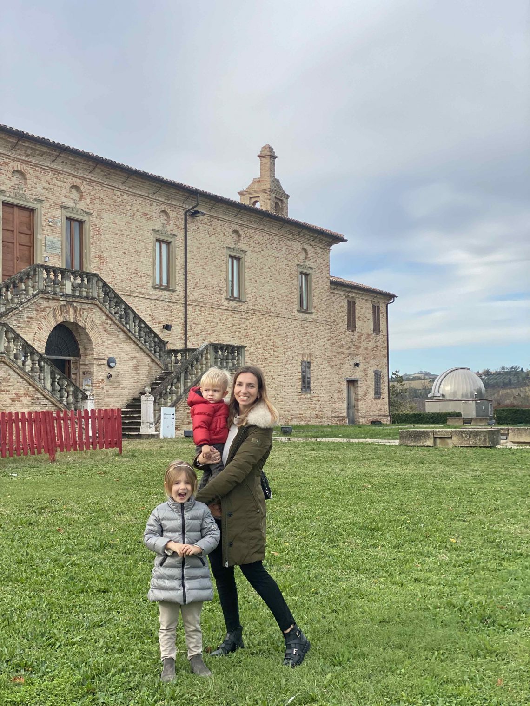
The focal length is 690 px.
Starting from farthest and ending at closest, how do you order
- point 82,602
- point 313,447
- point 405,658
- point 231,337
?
point 231,337, point 313,447, point 82,602, point 405,658

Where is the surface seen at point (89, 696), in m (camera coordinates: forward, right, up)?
(3.89, -0.98, -1.92)

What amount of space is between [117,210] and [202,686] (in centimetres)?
2346

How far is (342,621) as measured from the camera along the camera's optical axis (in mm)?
4992

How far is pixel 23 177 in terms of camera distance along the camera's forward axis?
74.5ft

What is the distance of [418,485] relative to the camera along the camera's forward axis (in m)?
11.4

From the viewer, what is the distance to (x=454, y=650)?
442cm

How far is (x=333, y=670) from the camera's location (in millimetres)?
4203

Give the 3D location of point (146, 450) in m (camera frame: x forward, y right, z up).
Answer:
(17.44, -2.98, -2.46)

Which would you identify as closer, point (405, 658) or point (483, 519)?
point (405, 658)

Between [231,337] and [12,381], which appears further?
[231,337]

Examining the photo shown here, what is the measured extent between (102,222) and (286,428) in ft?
33.2

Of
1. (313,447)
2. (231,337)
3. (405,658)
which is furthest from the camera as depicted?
(231,337)

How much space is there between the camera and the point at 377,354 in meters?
42.5

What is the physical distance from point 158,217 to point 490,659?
81.6ft

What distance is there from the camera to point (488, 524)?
8.29 metres

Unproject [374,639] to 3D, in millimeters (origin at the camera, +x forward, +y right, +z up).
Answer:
(4602, 726, -1899)

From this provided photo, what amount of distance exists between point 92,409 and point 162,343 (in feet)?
31.6

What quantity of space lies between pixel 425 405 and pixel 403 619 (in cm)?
4075

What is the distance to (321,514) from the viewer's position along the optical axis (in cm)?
881

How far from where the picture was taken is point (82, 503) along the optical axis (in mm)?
9656

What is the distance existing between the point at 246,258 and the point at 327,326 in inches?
292

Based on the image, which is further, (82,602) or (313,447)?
(313,447)
